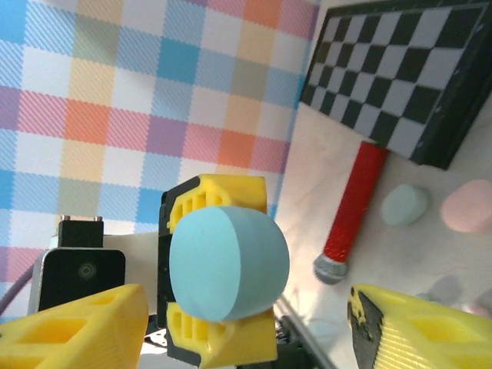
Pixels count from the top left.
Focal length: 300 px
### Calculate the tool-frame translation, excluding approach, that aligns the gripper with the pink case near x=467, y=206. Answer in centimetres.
right: 21.7, then down: 7.5

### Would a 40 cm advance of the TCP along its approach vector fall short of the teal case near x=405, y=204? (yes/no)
No.

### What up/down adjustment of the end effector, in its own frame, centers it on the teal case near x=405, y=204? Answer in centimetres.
down: 10.9

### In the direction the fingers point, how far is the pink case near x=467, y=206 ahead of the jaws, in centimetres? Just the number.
18.6

